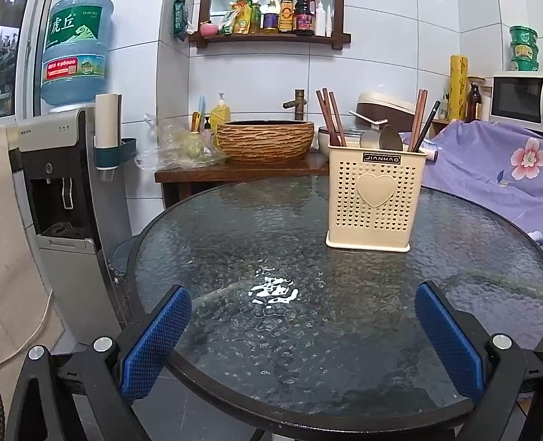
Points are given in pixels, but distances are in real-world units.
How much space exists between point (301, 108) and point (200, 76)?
1.750 ft

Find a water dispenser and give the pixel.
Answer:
(63, 181)

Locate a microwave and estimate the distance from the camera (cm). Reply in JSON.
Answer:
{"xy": [528, 99], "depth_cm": 65.2}

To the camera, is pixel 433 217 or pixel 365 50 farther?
pixel 365 50

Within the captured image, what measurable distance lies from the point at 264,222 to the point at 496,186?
78.0cm

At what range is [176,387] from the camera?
87.2cm

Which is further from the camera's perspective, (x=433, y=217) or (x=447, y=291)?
(x=433, y=217)

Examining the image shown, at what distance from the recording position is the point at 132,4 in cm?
72.6

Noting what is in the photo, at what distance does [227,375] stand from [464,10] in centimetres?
186.9

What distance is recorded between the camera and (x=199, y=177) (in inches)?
36.90

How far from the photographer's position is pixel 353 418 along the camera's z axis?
0.540 feet

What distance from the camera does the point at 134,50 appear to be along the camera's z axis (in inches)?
31.74

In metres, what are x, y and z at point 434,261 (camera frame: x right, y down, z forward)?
(0.245, 0.066, 0.368)

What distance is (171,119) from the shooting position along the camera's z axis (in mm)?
1065

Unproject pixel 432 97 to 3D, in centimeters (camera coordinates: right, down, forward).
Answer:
(87.2, -67.3, 123.7)

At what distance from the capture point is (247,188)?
73.0cm

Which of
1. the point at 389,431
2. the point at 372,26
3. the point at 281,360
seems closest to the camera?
the point at 389,431

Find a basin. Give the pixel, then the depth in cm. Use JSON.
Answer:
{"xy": [265, 140], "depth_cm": 92.4}

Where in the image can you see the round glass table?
(258, 331)

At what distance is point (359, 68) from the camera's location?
119.9 cm

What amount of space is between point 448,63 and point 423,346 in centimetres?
159.8

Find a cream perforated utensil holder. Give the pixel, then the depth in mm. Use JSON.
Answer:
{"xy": [371, 199], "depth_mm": 379}
